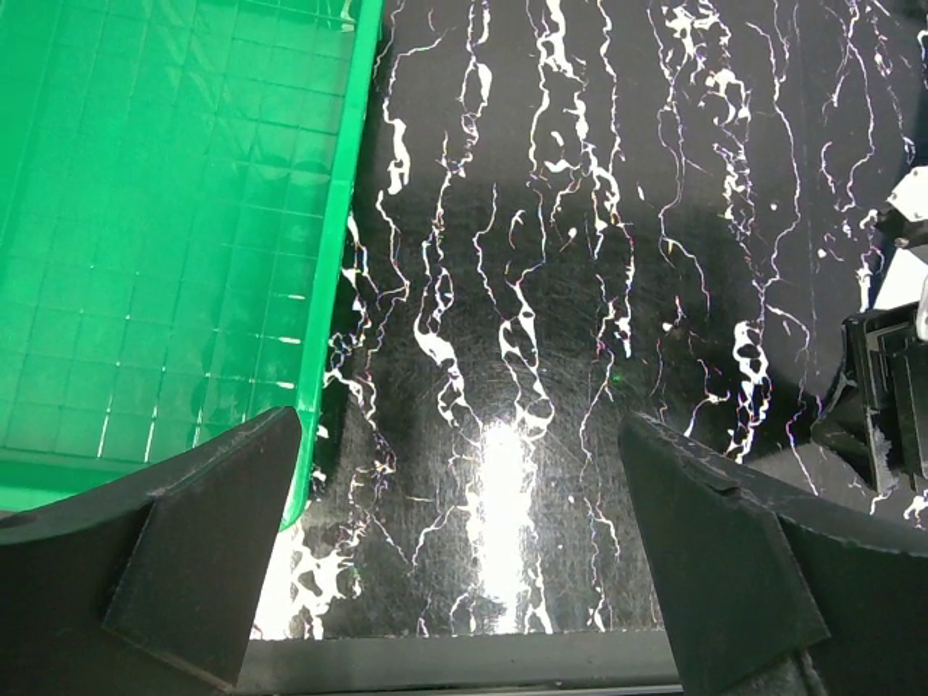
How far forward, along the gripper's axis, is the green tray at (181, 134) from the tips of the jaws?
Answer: about 25.1 cm
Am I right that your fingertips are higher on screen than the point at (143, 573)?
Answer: yes
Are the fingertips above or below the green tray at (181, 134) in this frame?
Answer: below
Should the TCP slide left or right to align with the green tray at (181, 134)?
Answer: left
